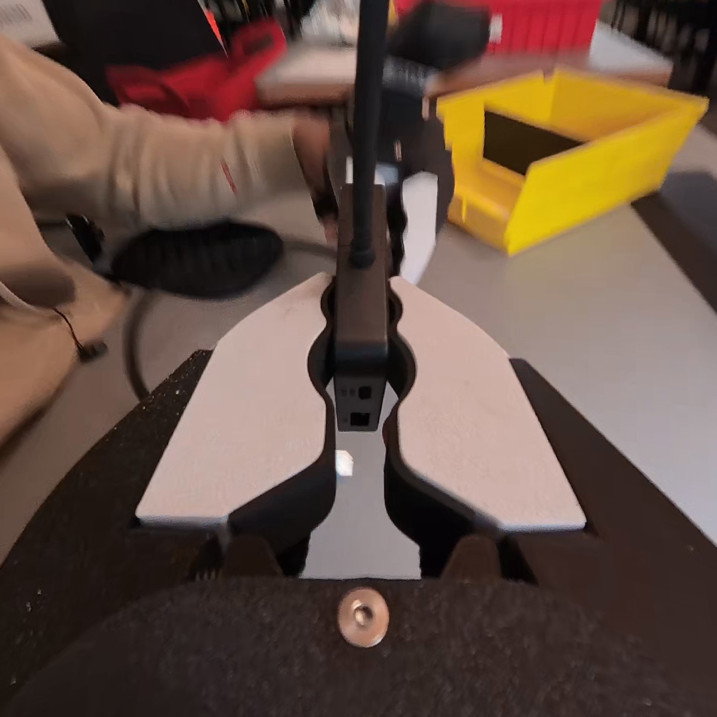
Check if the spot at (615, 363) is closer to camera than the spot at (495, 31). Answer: Yes.
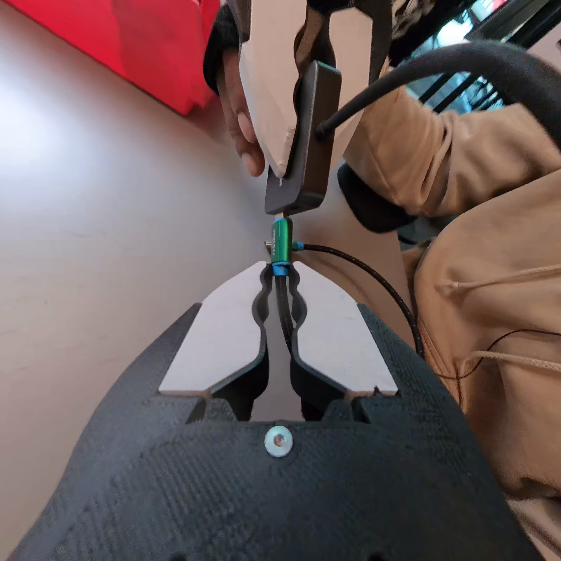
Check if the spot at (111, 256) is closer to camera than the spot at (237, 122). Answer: No.
